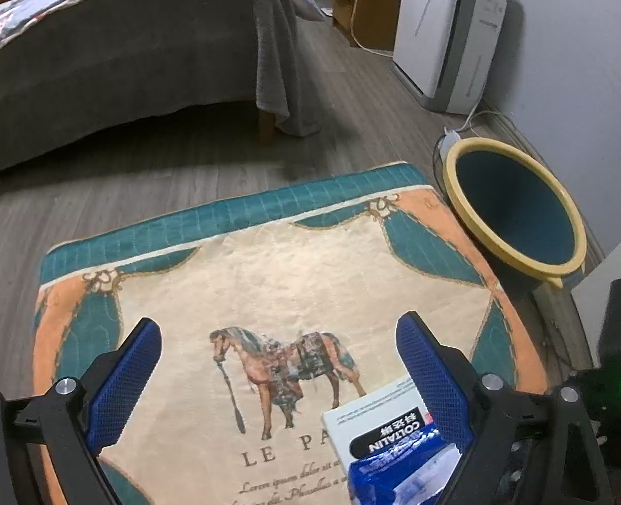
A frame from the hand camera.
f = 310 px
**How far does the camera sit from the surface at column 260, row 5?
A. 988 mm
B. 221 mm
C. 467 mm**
C.

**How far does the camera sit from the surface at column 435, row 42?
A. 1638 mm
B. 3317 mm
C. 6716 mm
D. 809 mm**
D.

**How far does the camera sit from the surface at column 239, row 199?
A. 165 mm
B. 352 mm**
B.

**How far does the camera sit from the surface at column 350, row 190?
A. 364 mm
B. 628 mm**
A.

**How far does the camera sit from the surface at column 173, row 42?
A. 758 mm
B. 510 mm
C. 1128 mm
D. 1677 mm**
B.

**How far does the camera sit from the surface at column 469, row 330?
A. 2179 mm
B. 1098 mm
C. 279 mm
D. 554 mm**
C.

